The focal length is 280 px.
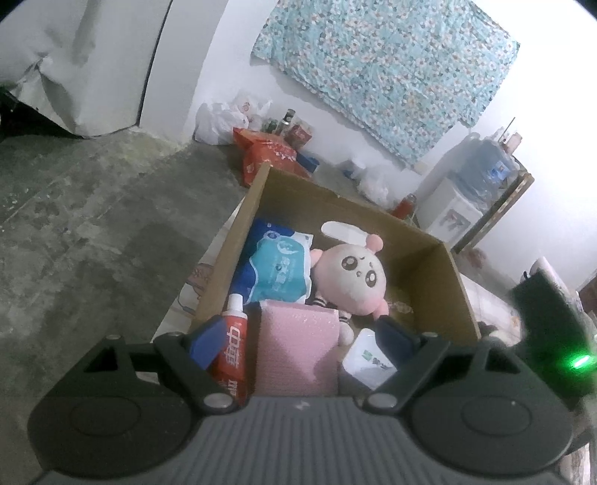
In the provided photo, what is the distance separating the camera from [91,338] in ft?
1.74

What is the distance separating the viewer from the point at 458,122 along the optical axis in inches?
54.73

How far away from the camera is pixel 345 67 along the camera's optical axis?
1.32m

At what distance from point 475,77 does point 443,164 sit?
2.096ft

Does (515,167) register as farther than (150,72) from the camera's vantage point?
Yes

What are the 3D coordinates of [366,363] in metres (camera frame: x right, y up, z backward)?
(0.064, -0.103, -0.250)

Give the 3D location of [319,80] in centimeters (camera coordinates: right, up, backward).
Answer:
(11.5, 101.1, -139.3)

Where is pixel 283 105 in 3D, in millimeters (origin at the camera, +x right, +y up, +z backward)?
(-103, 923, -1543)

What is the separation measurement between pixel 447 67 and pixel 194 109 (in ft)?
4.63

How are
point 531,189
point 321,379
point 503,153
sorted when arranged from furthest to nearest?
1. point 531,189
2. point 503,153
3. point 321,379

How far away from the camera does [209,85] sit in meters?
1.10

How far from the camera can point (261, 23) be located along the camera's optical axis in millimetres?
1141

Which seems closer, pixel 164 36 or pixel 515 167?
pixel 164 36

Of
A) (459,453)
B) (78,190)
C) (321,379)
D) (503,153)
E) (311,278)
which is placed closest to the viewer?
(459,453)

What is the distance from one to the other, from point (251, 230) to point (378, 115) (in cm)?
149.4

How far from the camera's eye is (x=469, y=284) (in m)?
0.57

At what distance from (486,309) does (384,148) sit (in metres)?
1.35

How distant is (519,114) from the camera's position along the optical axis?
1207 mm

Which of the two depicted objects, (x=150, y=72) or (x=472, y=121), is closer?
(x=150, y=72)

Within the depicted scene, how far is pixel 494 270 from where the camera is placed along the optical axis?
1.92m

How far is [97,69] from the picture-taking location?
69.9 centimetres

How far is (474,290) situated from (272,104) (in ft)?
5.00

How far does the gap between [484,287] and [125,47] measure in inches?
98.98
